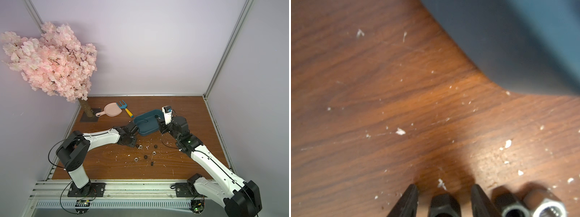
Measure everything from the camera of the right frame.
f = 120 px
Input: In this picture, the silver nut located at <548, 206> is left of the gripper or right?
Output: Right, as far as I can tell.
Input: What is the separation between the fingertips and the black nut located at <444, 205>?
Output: I'd put it at 1.2 cm.
